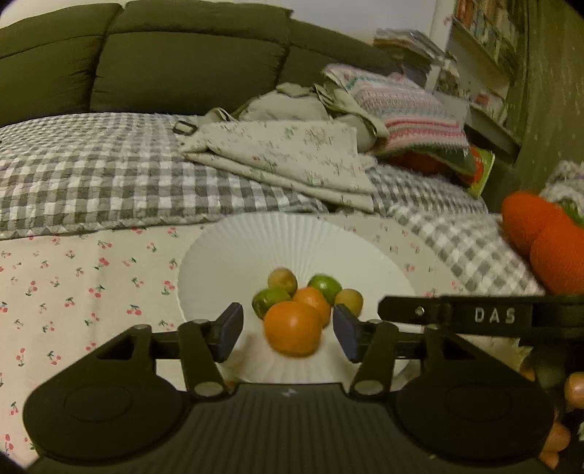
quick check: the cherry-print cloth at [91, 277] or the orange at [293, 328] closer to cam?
orange
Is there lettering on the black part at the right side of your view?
Yes, there is pale lettering on it.
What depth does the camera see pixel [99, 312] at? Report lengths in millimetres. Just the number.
187
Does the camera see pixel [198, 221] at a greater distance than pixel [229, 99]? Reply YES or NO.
NO
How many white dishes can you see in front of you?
There is one white dish.
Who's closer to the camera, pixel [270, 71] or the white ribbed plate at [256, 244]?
white ribbed plate at [256, 244]
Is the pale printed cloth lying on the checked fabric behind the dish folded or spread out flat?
It is folded.
